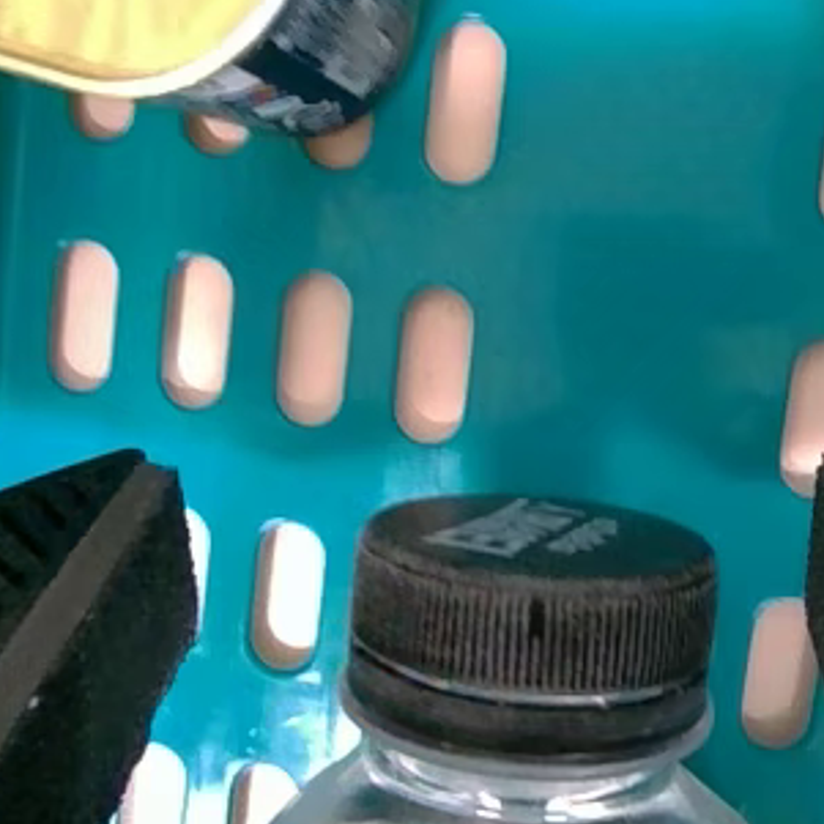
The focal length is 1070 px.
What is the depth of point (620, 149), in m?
0.15
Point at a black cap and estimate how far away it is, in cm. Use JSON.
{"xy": [532, 631], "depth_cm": 9.9}
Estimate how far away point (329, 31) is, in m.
0.12
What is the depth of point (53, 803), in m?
0.09
